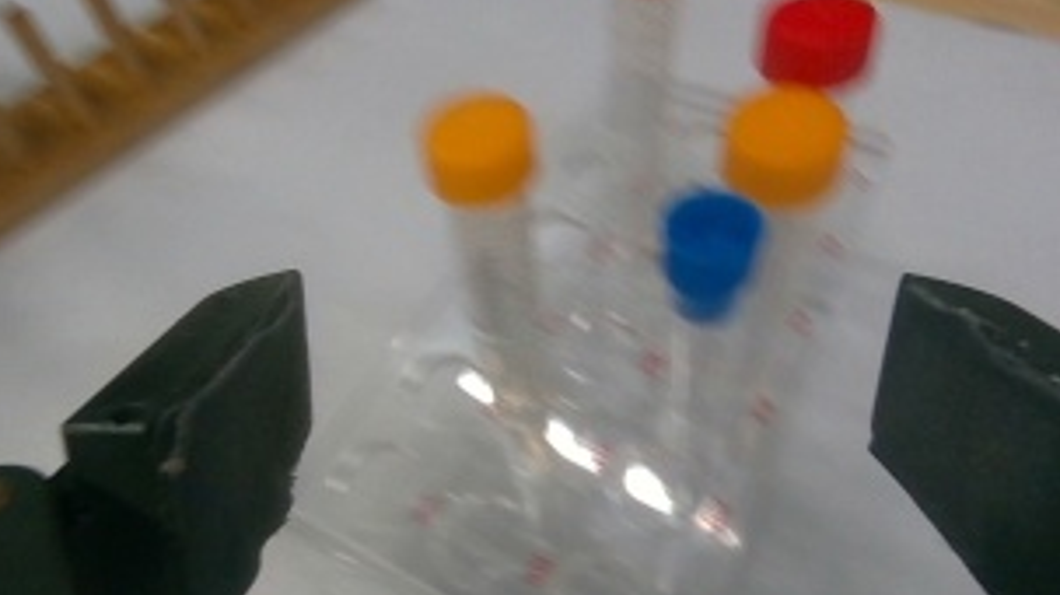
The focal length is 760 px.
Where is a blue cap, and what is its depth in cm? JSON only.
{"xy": [715, 232], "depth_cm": 11.8}
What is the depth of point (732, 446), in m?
0.15
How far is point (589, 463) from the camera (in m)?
0.15
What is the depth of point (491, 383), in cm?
16.4
